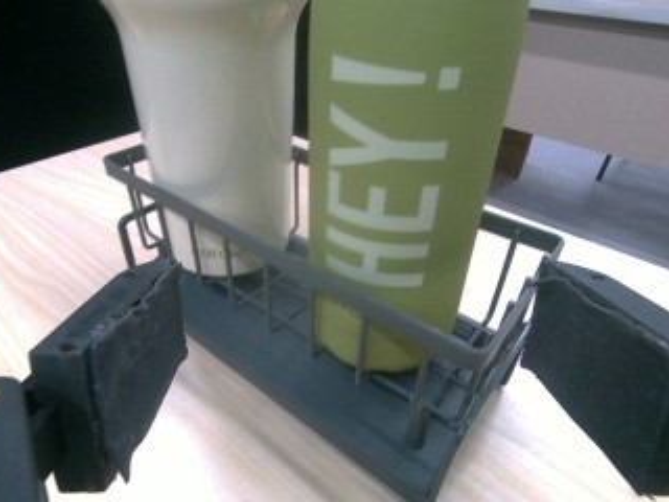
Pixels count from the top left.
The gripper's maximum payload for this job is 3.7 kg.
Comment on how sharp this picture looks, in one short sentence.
The picture is slightly soft and grainy, but the main objects are clear.

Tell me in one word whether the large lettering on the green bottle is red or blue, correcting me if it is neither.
White.

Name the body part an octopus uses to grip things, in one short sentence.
An octopus grips things with the suckers on its arms.

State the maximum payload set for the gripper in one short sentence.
The gripper's maximum payload is 3.7 kg.

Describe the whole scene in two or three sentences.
A dark grey wire basket with a tray base sits on a light wood-grain surface, holding a glossy white container and a green bottle with white lettering. Two dark gripper fingers reach in from the left and right edges. Behind the surface there is a dark area on the left and a grey floor on the right.

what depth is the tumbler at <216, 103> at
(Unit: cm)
20.1 cm

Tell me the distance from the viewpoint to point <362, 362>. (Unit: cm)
19.5 cm

